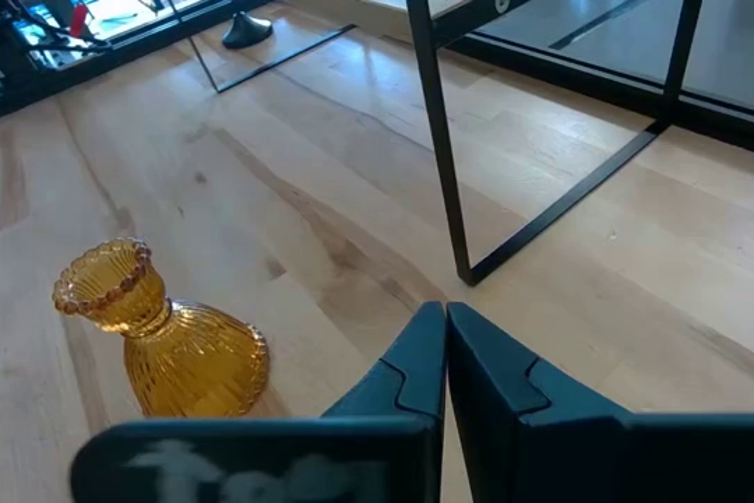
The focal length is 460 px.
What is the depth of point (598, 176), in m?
0.30
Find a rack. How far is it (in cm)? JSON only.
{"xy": [446, 166], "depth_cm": 20.2}
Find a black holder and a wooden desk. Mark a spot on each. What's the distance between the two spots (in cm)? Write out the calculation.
Black holder: pixel (249, 30), depth ~ 59.2 cm
Wooden desk: pixel (622, 266), depth ~ 25.2 cm
Gap across the image ~ 44.3 cm
Depth gap = 59.2 - 25.2 = 34.0 cm
Distance = sqrt(gap across the image**2 + depth gap**2) = sqrt(44.3**2 + 34.0**2) = 55.8 cm
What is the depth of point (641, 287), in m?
0.24
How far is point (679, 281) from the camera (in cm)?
23.9
